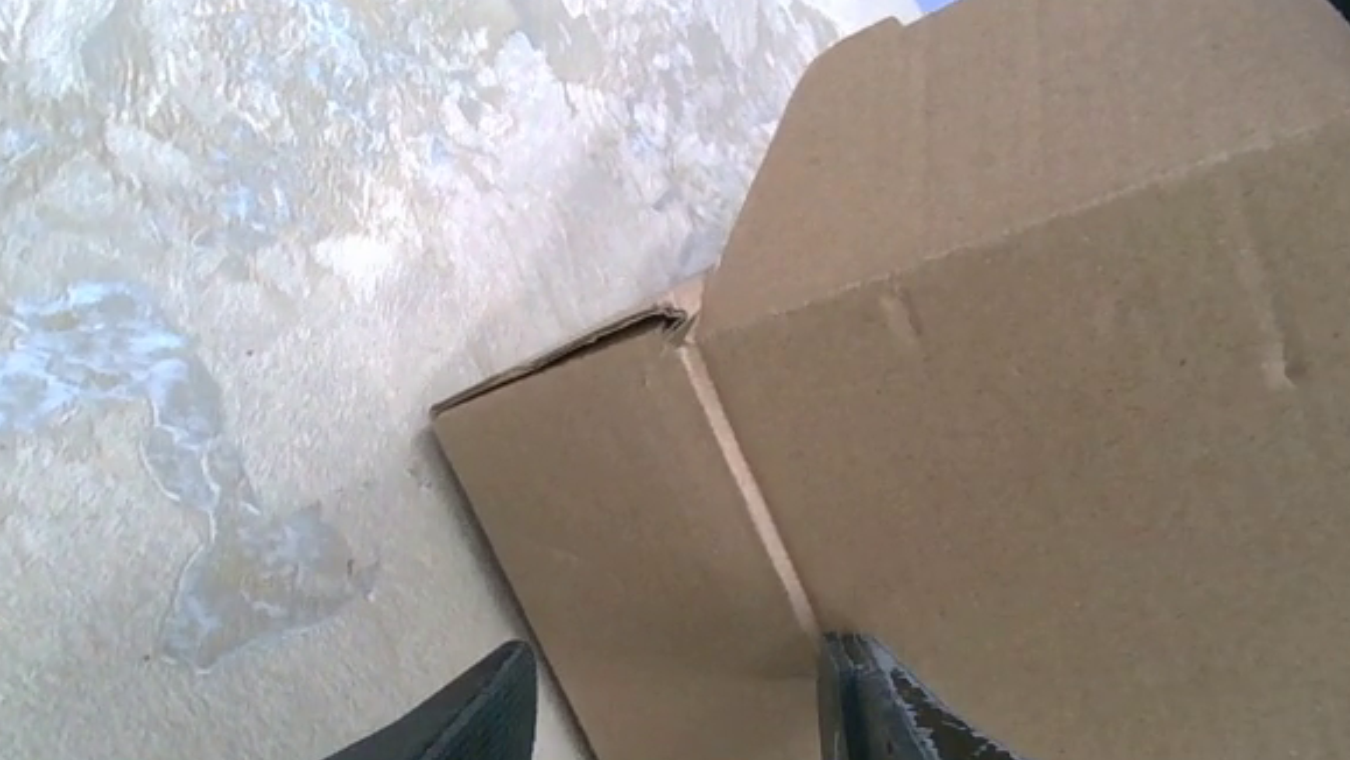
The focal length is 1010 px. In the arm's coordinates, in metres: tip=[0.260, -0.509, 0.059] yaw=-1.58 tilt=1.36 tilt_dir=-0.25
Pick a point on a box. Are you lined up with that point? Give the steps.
Box: pixel (1171, 395)
Going straight down, the gripper lands at: (502, 692)
Offset right in the image: about 0.003 m
Offset up in the image: about 0.018 m
Image right, in the arm's axes = (cos(yaw), sin(yaw)) = (cos(-1.58), sin(-1.58)) = (-0.009, -1.000)
Image up, in the arm's axes = (-sin(yaw), cos(yaw)) = (1.000, -0.009)
Move = offset right * image right + offset up * image up = 0.003 * (-0.009, -1.000) + 0.018 * (1.000, -0.009) = (0.018, -0.003) m
New position = tip + move = (0.260, -0.509) + (0.018, -0.003) = (0.278, -0.512) m
Length of the move = sqrt(0.018^2 + (-0.003)^2) = 0.018 m
Lined up (within 0.02 m)? 0.018 < 0.02, so yes
